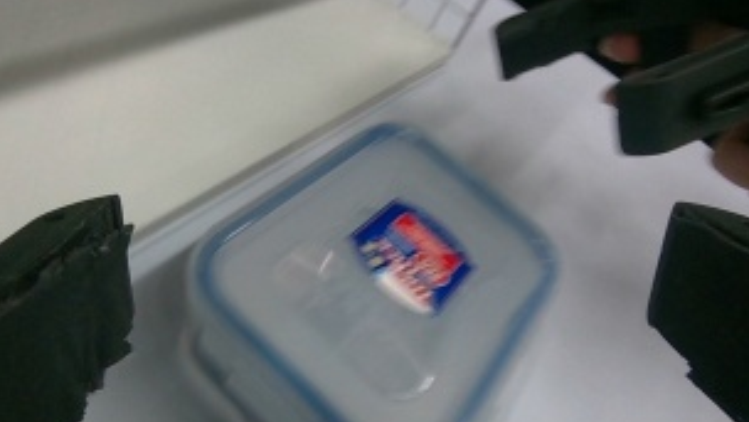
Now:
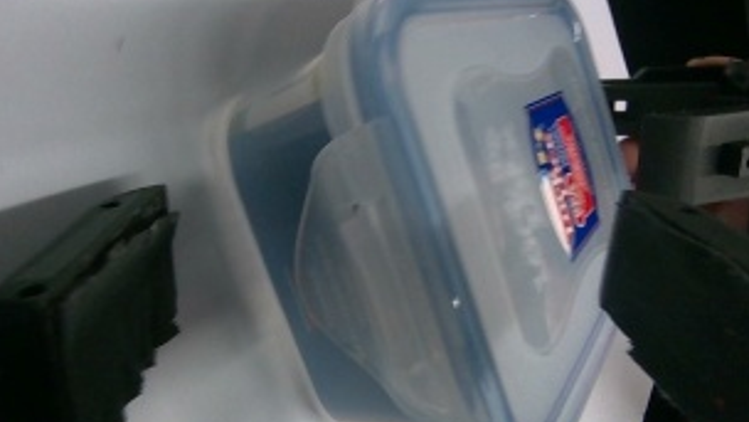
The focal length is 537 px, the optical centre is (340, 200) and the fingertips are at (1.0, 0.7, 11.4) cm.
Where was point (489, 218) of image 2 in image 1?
[322, 333]
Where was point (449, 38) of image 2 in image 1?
[258, 240]
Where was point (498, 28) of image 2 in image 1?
[310, 201]
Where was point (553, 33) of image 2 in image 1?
[381, 157]
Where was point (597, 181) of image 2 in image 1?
[463, 238]
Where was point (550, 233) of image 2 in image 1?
[398, 309]
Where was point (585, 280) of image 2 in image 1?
[462, 322]
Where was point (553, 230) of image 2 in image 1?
[401, 306]
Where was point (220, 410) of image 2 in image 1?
out of view
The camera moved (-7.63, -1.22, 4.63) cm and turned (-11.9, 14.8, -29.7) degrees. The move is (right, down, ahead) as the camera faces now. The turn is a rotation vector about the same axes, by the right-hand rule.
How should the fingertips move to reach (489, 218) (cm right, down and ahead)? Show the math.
In image 1: (322, 333)
Lens distortion: small
Corrected for the turn = (322, 333) rotated by (11.9, -14.8, 29.7) degrees = (149, 164)
Shift in x = 149 - 489 = -340 px
Pixels from centre = 149 - 340 = -191 px
Depth = (focal length * move right - pixels from centre * move ahead) / shift = (537 * (-7.63) - (-191) * 4.63) / (-340) = (-4097.31 - (-884.33)) / (-340) = -3212.98 / (-340) = 9.4 cm
Right of the camera = (x - centre x) * depth / focal length = (489 - 340) * 9.4 / 537 = 2.6 cm
Down from the camera = (y - centre y) * depth / focal length = (218 - 200) * 9.4 / 537 = 0.3 cm
From the fingertips = (right, down, depth) - fingertips = (2.6, 0.3, 9.4) - (1.0, 0.7, 11.4) = (1.6, -0.4, -2.0) cm
Is that point where the fingertips would close? yes
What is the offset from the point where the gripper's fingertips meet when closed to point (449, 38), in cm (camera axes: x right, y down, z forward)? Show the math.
In image 1: (258, 240)
Lens distortion: small
Corrected for the turn = (258, 240) rotated by (11.9, -14.8, 29.7) degrees = (130, 43)
Shift in x = 130 - 449 = -319 px
Pixels from centre = 130 - 340 = -210 px
Depth = (focal length * move right - pixels from centre * move ahead) / shift = (537 * (-7.63) - (-210) * 4.63) / (-319) = (-4097.31 - (-972.3)) / (-319) = -3125.01 / (-319) = 9.8 cm
Right of the camera = (x - centre x) * depth / focal length = (449 - 340) * 9.8 / 537 = 2.0 cm
Down from the camera = (y - centre y) * depth / focal length = (38 - 200) * 9.8 / 537 = -3.0 cm
From the fingertips = (right, down, depth) - fingertips = (2.0, -3.0, 9.8) - (1.0, 0.7, 11.4) = (1.0, -3.7, -1.6) cm
Is that point where the fingertips would close? no
